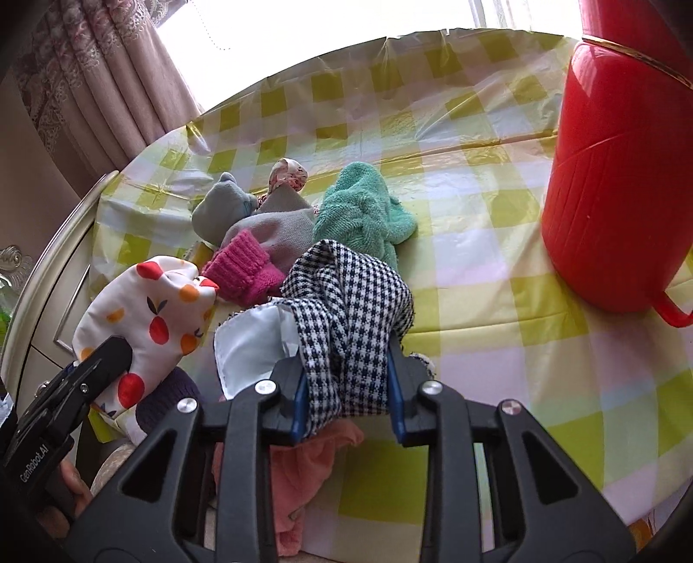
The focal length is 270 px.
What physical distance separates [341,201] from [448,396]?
133mm

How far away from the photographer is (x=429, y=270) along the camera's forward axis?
8.17 inches

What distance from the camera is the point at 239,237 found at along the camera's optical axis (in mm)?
201

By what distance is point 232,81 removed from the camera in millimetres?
469

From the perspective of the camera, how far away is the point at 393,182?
302 mm

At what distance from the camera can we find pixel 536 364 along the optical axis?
0.428ft

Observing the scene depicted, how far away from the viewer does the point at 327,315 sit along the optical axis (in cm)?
10.6

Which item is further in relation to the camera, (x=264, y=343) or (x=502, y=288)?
(x=502, y=288)

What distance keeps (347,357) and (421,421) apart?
40 millimetres

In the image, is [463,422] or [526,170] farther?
[526,170]

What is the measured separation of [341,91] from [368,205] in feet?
1.169

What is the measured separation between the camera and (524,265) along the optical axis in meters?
0.177

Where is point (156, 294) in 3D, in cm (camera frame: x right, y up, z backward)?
(-10.8, -1.4, -11.9)

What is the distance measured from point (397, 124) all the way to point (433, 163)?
0.128 meters

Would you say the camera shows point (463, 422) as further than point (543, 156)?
No

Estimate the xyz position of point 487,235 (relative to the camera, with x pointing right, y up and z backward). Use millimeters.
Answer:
(118, 29, -207)

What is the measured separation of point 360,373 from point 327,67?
500mm

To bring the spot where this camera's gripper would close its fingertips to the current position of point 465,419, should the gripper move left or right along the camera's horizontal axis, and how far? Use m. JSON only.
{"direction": "right", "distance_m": 0.031}

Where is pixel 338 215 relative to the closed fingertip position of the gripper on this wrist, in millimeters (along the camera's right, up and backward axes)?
(-8, 70, -36)

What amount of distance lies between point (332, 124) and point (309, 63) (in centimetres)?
14.3

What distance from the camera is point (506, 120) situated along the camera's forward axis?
28.5 cm

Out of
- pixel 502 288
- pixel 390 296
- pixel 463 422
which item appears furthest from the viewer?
pixel 502 288

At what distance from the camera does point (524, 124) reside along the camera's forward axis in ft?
0.887

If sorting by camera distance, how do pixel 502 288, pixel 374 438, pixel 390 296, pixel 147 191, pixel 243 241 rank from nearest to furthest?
pixel 390 296 → pixel 374 438 → pixel 502 288 → pixel 243 241 → pixel 147 191

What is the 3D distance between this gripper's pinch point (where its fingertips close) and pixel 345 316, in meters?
0.028

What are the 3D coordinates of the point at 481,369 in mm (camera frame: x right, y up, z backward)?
(82, -63, -145)

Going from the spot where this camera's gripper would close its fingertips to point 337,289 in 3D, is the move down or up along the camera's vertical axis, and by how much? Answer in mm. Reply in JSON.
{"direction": "up", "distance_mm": 28}
